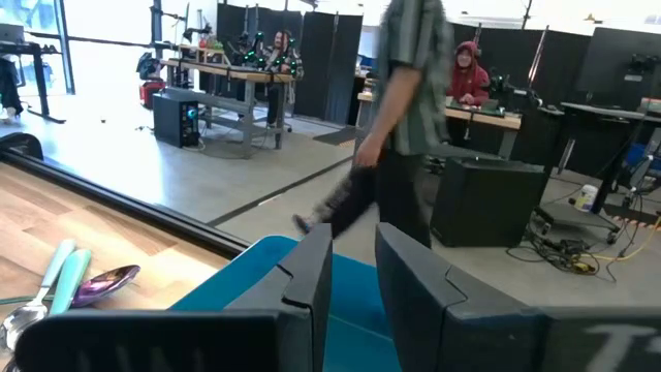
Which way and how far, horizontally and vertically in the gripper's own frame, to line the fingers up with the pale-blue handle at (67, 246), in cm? 30.0 centimetres to the left / 13.7 centimetres down
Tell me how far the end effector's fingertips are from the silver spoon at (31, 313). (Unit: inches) 12.9 inches
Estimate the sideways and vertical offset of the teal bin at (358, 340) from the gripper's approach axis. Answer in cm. 1.6 centimetres to the right / 18.8 centimetres down
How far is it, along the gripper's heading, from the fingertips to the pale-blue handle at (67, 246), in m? 0.224 metres
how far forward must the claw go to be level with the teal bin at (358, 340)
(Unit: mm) 145 millimetres
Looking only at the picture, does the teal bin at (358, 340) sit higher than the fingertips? no
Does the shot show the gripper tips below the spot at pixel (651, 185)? yes
